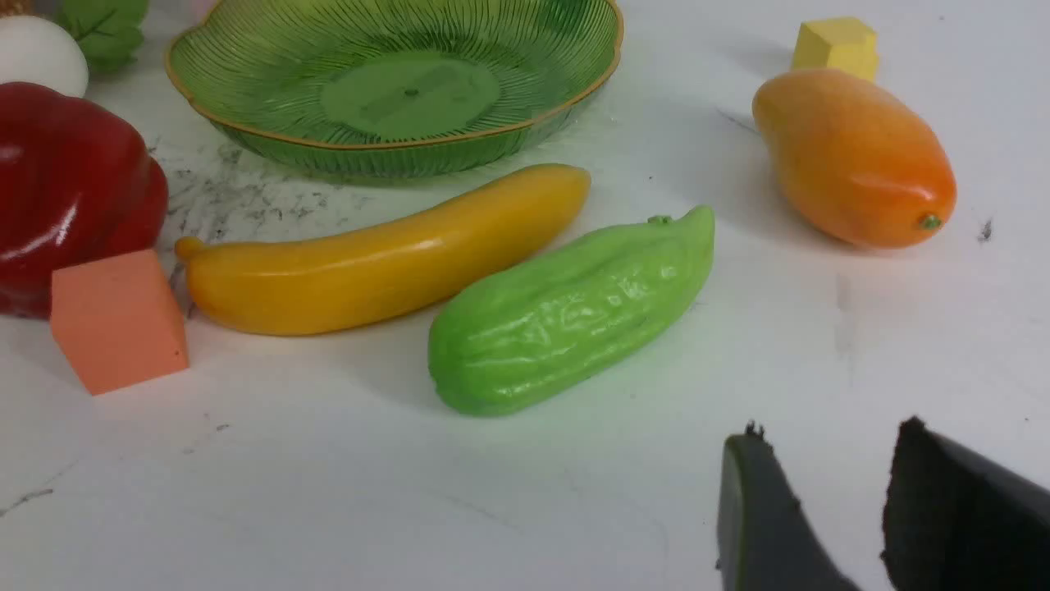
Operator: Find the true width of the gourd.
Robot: around 4.6 centimetres
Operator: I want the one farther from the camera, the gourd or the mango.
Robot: the mango
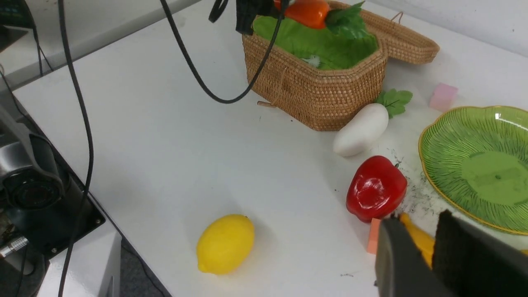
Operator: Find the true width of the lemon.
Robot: around 7.5 centimetres
